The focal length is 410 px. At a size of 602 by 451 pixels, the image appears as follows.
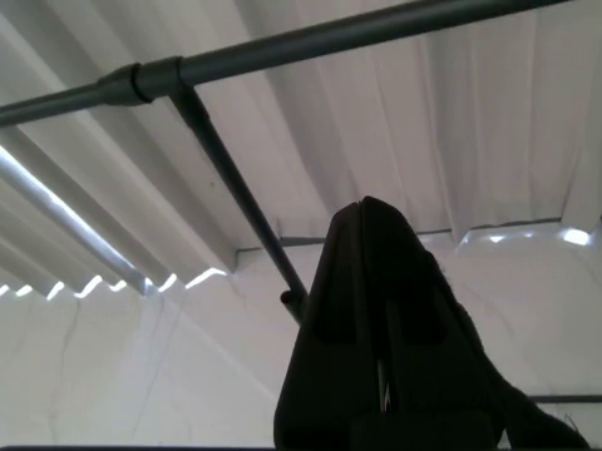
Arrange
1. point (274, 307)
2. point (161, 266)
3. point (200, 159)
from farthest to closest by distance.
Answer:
point (161, 266) > point (274, 307) > point (200, 159)

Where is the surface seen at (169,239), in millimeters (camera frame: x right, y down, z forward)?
(-511, 57, 1632)

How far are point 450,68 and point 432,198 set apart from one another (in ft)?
1.606

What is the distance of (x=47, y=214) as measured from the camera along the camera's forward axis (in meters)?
1.505

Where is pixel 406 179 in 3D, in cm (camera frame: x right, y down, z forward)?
(36.7, -15.7, 137.5)

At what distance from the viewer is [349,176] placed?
4.582ft

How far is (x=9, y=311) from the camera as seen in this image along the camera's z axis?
2.049 metres

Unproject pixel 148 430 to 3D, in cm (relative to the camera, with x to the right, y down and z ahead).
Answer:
(-51.8, 70.3, 141.2)

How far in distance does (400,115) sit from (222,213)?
2.575 feet

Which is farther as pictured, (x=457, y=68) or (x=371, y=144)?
(x=371, y=144)

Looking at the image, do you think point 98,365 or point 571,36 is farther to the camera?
point 98,365

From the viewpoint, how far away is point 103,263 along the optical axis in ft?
5.754

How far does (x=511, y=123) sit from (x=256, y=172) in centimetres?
82.1

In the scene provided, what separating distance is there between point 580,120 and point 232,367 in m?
1.368

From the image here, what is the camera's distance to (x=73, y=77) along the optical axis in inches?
44.08

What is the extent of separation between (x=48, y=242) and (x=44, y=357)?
1.658 ft

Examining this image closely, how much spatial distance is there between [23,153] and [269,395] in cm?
108.7

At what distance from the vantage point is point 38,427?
157.1 centimetres

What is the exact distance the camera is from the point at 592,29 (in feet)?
2.970

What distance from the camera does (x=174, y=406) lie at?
1.436 meters

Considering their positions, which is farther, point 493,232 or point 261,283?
point 261,283

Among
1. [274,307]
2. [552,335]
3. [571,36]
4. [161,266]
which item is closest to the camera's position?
[571,36]

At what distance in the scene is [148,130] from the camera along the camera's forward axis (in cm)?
131.2
